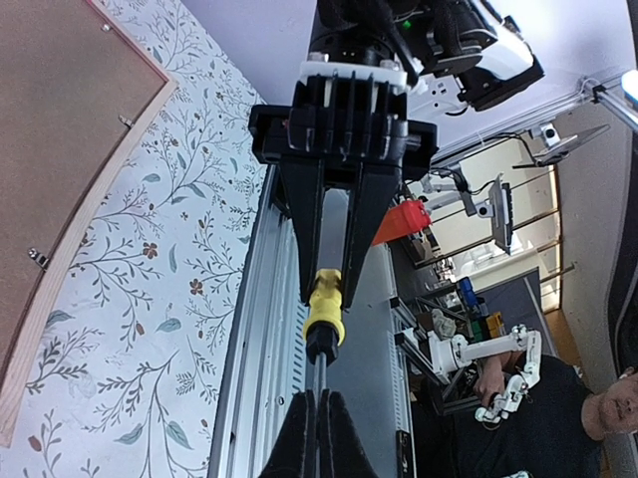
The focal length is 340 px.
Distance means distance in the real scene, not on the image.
A straight line from the point at (275, 183) to the point at (150, 232) would be 28.2 cm long.
Of the point at (275, 183) and the point at (584, 161), the camera is farther from the point at (584, 161).
The distance separating the point at (455, 160) and the point at (450, 242) is roughly 461.8 cm.
Depth comparison of the point at (473, 301) and the point at (455, 160): the farther is the point at (473, 301).
Between the point at (450, 242) and the point at (150, 232), the more distant from the lens is the point at (450, 242).
